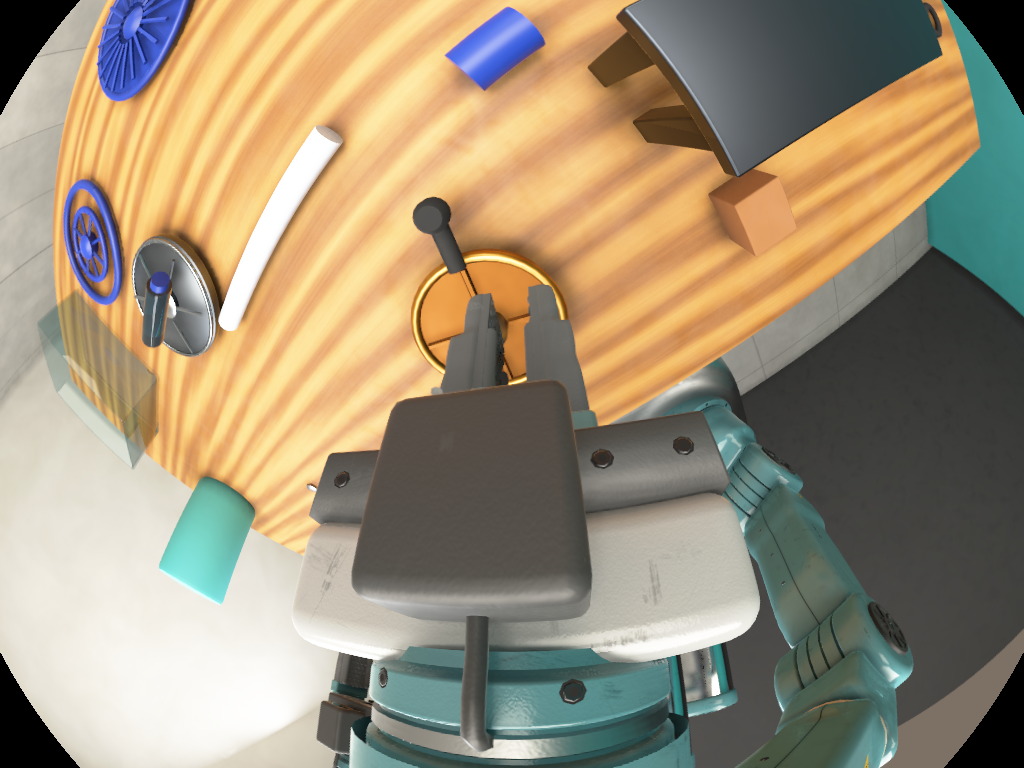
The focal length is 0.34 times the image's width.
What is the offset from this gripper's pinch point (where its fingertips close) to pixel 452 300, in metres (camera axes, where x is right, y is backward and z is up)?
(-0.055, -0.150, 0.044)

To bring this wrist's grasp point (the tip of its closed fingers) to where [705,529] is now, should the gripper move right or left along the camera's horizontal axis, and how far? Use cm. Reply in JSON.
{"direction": "right", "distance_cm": 3.3}

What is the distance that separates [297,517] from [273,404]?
40.1 centimetres

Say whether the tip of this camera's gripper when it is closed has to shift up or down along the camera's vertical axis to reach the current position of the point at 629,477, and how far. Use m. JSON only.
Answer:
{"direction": "down", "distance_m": 0.049}

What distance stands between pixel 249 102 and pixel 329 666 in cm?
218.9

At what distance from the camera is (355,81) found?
0.192 m

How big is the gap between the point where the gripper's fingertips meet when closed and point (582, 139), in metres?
0.196

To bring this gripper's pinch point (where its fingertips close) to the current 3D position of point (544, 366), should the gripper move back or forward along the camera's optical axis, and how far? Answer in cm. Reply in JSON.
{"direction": "back", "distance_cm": 4.9}

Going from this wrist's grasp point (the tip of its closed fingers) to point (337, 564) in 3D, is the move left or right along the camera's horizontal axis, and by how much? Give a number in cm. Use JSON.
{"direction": "left", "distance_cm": 3.8}

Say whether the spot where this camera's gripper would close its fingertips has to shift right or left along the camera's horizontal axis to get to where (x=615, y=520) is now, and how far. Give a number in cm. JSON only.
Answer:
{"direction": "right", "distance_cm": 1.7}

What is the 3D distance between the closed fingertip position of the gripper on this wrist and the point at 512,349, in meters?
0.184

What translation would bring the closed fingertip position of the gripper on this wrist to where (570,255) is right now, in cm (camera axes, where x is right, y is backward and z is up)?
(5.2, -14.8, 8.7)

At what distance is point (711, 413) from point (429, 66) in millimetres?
556

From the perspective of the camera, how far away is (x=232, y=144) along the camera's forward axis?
20.7 centimetres

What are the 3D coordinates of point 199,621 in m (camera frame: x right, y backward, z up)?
(-1.460, -0.873, -1.110)

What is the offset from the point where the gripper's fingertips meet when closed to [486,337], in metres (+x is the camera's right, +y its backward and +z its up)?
(-0.010, 0.032, -0.014)

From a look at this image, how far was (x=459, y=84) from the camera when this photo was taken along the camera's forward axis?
20.3 cm

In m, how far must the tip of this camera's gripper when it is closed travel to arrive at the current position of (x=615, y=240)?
0.193

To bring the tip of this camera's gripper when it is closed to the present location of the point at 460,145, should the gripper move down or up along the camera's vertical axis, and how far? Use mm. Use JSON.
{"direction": "up", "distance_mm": 166}

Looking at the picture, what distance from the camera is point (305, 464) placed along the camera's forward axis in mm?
525
